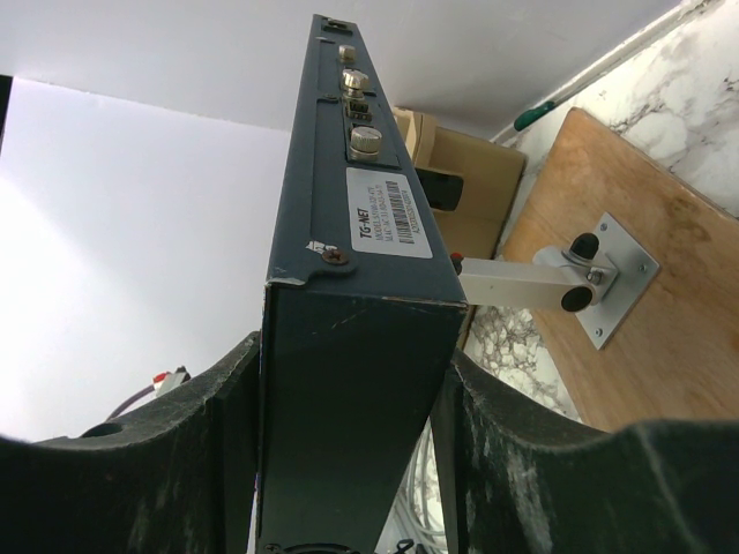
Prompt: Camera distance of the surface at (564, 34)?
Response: The depth is 518 millimeters.

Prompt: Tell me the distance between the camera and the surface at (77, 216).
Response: It's about 893 millimeters away.

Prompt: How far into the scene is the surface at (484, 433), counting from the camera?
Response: Its depth is about 81 millimeters.

